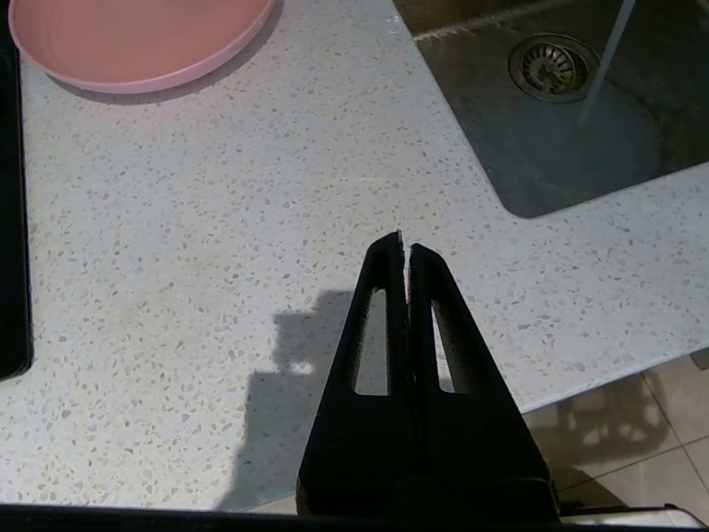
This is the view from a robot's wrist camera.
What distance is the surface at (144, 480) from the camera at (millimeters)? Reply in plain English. From the viewpoint of this photo, the surface at (144, 480) is 243 mm away.
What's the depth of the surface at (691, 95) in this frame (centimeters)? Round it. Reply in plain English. From the viewpoint of this photo, the surface at (691, 95) is 59 cm away.
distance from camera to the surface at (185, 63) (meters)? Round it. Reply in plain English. The camera is separated from the surface at (185, 63) by 0.35 m.
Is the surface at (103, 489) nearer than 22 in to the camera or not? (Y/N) Y
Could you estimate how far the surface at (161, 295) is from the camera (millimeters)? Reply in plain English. The camera sees the surface at (161, 295) at a depth of 284 mm.
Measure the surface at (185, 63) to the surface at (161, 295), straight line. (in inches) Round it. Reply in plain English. From the surface at (185, 63) to the surface at (161, 295) it is 7 in.
